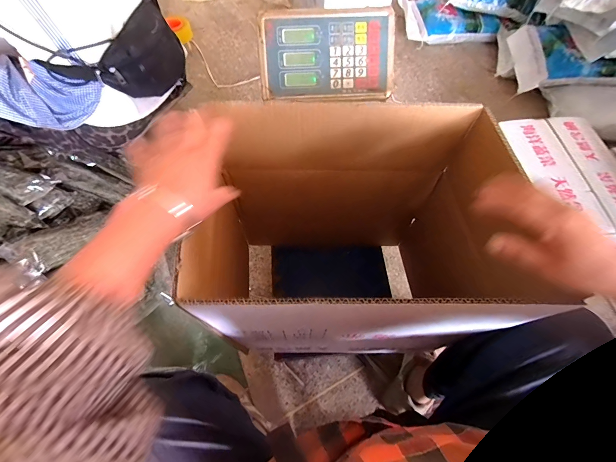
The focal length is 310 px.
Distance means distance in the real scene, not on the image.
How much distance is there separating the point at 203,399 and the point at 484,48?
170.4cm

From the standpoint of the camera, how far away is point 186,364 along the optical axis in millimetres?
743

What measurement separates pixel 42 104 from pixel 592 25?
64.11 inches

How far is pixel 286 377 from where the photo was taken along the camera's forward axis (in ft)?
2.430

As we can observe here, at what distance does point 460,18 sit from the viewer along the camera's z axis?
1.393m

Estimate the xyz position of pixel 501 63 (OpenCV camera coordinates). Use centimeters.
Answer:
(81.8, -71.2, 130.1)

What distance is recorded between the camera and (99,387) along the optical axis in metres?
0.203

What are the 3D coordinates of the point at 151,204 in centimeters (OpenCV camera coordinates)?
(-13.3, -2.2, 26.0)

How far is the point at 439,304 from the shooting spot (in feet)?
0.972

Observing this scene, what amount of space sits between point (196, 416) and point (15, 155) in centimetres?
91.3

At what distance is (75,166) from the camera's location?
2.761 ft

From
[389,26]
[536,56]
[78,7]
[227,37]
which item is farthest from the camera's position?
[227,37]

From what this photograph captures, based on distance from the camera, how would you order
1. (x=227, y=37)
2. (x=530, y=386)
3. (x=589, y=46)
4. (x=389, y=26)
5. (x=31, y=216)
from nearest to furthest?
(x=530, y=386), (x=389, y=26), (x=31, y=216), (x=589, y=46), (x=227, y=37)

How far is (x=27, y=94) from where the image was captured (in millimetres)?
701

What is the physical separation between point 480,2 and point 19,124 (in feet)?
5.797

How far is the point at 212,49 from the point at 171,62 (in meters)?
0.697

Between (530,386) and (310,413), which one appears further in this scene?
(310,413)

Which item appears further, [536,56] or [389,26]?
[536,56]

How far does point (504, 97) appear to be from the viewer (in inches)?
50.37

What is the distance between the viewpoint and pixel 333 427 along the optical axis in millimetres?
401

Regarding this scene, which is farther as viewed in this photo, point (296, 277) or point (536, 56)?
point (536, 56)

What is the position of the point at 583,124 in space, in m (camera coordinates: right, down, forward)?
(0.814, -0.316, 0.908)

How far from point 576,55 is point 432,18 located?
637mm
